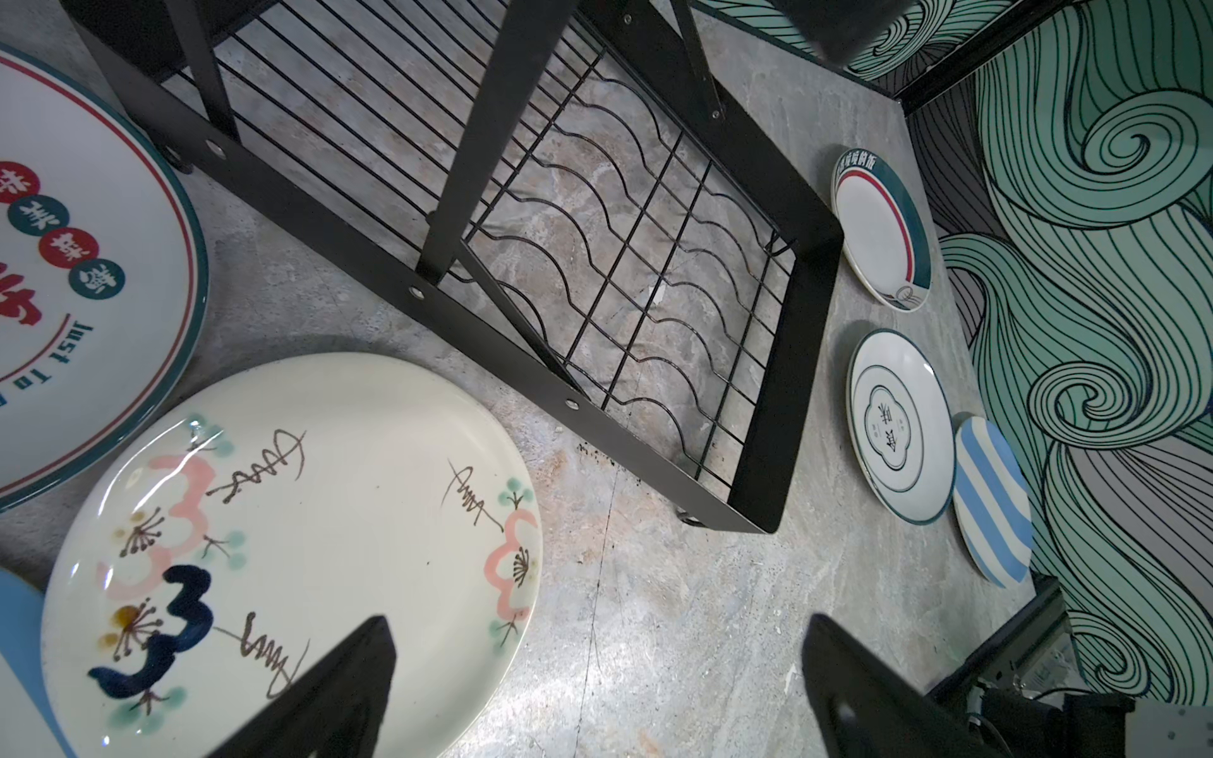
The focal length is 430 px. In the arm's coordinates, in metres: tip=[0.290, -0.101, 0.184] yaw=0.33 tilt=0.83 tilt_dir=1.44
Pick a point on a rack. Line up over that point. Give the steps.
Rack: at (545, 198)
Going straight down, the gripper lands at: (459, 557)
Offset right in the image ≈ 0.041 m
Offset up in the image ≈ 0.231 m
Image right, in the arm's axes = (cos(yaw), sin(yaw)) = (cos(0.33), sin(0.33)) = (0.946, 0.324)
Image up, in the arm's axes = (-sin(yaw), cos(yaw)) = (-0.324, 0.946)
Move = offset right × image right + offset up × image up = 0.041 × (0.946, 0.324) + 0.231 × (-0.324, 0.946) = (-0.036, 0.232) m
Target = tip + move = (0.290, -0.101) + (-0.036, 0.232) = (0.254, 0.131) m
Length of the move = √((-0.036)² + 0.232²) = 0.235 m
Lined up before moving (within 0.02 m)? 0.235 ≥ 0.02, so no
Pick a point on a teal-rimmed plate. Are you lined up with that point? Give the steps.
Teal-rimmed plate: at (103, 254)
Going straight down, the gripper lands at: (459, 557)
Offset right in the image ≈ -0.171 m
Offset up in the image ≈ 0.133 m
Image right, in the arm's axes = (cos(yaw), sin(yaw)) = (cos(0.33), sin(0.33)) = (0.946, 0.324)
Image up, in the arm's axes = (-sin(yaw), cos(yaw)) = (-0.324, 0.946)
Move = offset right × image right + offset up × image up = -0.171 × (0.946, 0.324) + 0.133 × (-0.324, 0.946) = (-0.205, 0.070) m
Target = tip + move = (0.290, -0.101) + (-0.205, 0.070) = (0.085, -0.031) m
Length of the move = √((-0.205)² + 0.070²) = 0.217 m
Lined up (within 0.02 m)? 0.217 ≥ 0.02, so no
